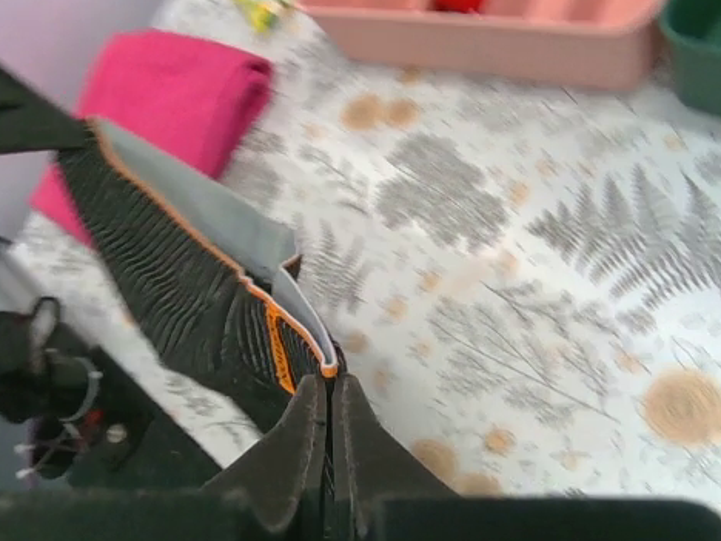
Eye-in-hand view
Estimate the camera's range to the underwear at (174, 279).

26.2 cm

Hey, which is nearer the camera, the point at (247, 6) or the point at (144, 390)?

The point at (144, 390)

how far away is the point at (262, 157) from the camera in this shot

61.3 cm

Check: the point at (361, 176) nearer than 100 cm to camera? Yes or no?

Yes

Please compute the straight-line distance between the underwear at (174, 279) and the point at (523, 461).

27.1 cm

